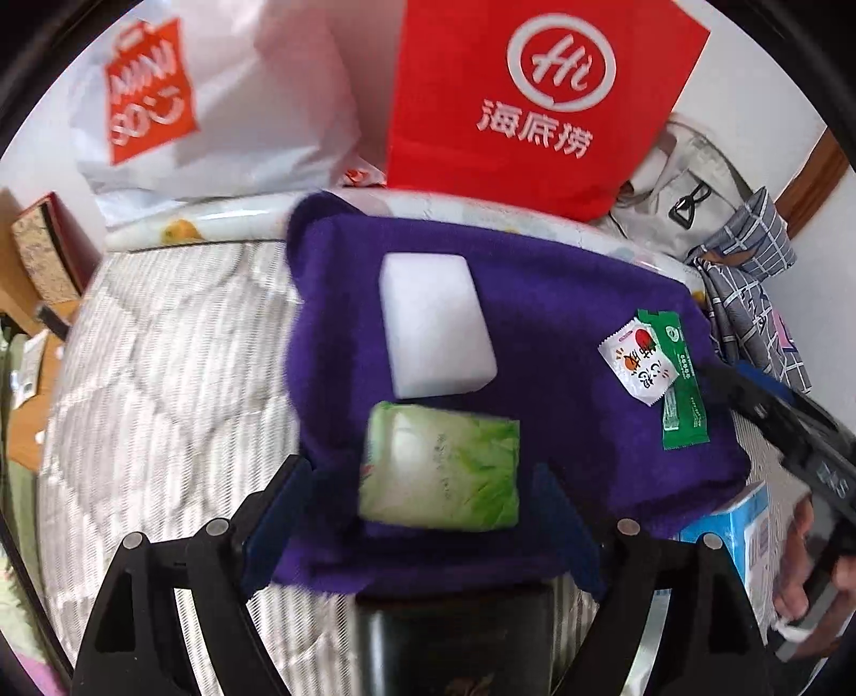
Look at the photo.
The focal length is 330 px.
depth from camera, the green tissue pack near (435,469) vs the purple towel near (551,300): closer
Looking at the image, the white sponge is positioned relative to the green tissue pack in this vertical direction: up.
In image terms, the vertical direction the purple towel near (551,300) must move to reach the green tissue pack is down.
